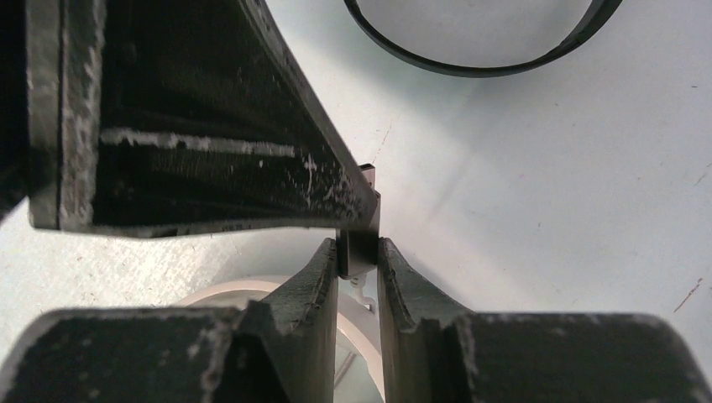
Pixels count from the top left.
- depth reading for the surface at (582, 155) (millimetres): 219
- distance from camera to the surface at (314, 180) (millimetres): 99
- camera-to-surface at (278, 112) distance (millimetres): 85
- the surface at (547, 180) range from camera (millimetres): 221
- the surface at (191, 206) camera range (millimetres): 81
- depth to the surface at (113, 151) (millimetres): 64
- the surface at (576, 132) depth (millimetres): 219
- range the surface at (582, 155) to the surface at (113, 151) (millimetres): 238
